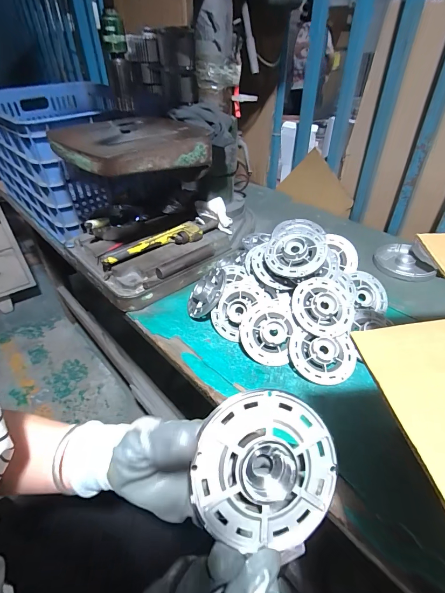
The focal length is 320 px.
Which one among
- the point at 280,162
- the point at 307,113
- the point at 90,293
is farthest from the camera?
the point at 90,293

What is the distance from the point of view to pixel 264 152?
3.761ft

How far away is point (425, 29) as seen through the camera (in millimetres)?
723

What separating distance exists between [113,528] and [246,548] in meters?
0.260

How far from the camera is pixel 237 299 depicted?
58.7 cm

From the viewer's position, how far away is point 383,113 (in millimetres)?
867

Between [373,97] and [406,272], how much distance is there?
19.81 inches

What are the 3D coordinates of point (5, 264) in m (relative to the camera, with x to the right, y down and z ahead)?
(-1.069, -0.158, 1.578)

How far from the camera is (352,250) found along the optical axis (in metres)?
0.657

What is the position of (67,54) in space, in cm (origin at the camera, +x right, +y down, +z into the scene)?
(-103.5, -161.7, 217.4)

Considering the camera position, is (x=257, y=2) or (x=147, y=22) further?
(x=147, y=22)

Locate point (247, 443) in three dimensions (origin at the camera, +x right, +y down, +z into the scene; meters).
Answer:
(0.018, 0.106, 0.228)

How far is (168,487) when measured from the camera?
243 mm

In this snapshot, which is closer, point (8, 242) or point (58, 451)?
point (58, 451)

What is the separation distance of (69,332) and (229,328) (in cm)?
131.6

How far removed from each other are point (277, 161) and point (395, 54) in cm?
44.0

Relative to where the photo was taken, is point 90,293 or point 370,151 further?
point 90,293

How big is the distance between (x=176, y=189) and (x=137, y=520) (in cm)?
77.4

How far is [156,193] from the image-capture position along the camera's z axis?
92.2cm

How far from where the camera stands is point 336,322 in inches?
21.75

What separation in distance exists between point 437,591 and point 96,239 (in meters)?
0.825

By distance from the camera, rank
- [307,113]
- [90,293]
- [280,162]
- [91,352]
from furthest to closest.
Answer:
[90,293], [91,352], [280,162], [307,113]

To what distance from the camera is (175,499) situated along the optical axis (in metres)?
0.241
